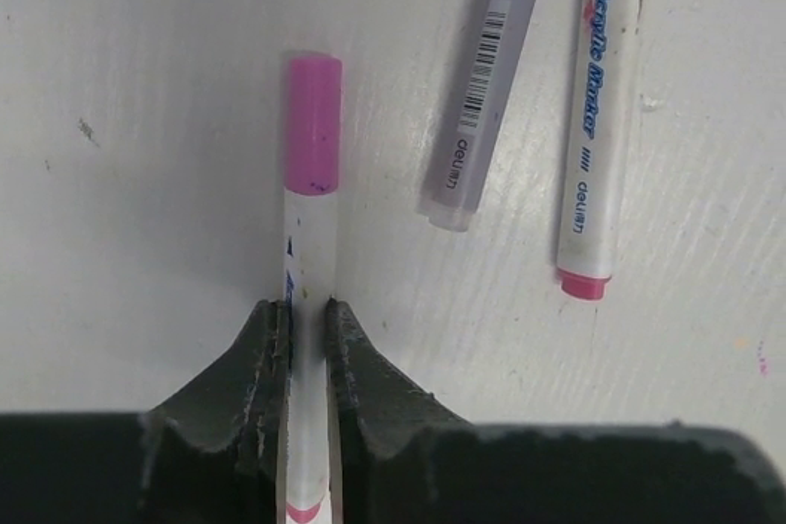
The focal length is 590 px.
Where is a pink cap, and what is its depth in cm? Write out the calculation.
Pixel: (314, 75)
Edge pixels: (311, 194), (315, 54)
Size in pixels = sqrt((315 - 311)^2 + (194 - 54)^2) = 140 px
Physical size: about 3.1 cm
Depth = focal length * physical size / size in pixels = 590 * 3.1 / 140 = 13.1 cm
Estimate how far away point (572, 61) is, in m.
0.134
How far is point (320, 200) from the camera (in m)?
0.136
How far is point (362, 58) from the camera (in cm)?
13.5
